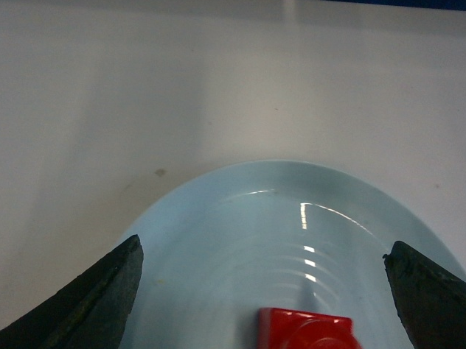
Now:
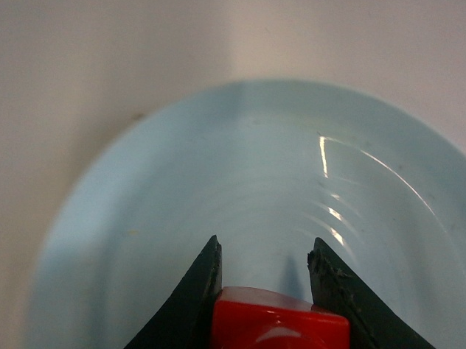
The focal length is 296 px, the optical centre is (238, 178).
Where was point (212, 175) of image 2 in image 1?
[200, 221]
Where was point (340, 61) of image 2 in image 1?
[321, 123]
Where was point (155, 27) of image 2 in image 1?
[154, 71]
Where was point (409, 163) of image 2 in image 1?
[376, 225]
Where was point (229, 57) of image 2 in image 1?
[222, 107]
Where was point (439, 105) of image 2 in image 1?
[402, 173]
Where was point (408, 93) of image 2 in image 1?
[377, 159]
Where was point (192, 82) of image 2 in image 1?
[187, 127]
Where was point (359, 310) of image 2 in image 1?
on the gripper
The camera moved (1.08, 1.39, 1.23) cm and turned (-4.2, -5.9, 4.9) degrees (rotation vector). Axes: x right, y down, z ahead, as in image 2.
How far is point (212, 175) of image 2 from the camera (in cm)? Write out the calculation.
In image 1: (200, 221)
Lens distortion: small
With the camera's turn undone = (200, 221) rotated by (4.2, 5.9, -4.9) degrees = (234, 201)
Shift in y = 201 - 175 = 26 px
Pixels from centre = 201 - 178 = 23 px
Depth = (focal length × move down - pixels from centre × move ahead) / shift = (296 × 1.39 - 23 × 1.23) / 26 = (411.44 - 28.29) / 26 = 383.15 / 26 = 14.7 cm
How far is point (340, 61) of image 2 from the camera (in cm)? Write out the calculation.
In image 1: (321, 123)
Lens distortion: small
With the camera's turn undone = (321, 123) rotated by (4.2, 5.9, -4.9) degrees = (350, 89)
Shift in y = 89 - 61 = 28 px
Pixels from centre = 89 - 178 = -89 px
Depth = (focal length × move down - pixels from centre × move ahead) / shift = (296 × 1.39 - (-89) × 1.23) / 28 = (411.44 - (-109.47)) / 28 = 520.91 / 28 = 18.6 cm
